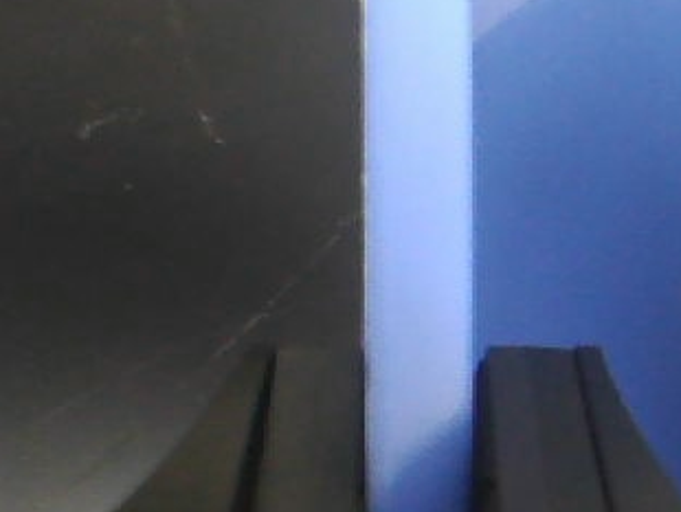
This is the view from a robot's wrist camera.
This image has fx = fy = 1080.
From the lens, the point at x=139, y=29 is about thirty-six centimetres away.
Looking at the point at x=302, y=18 and the point at x=387, y=95, the one further back is the point at x=302, y=18.
The front-to-back separation from the point at x=671, y=414 back to the point at x=266, y=288 is eighteen centimetres.
From the camera's viewpoint, the closer of the point at x=29, y=348 and the point at x=493, y=359 is the point at x=493, y=359.
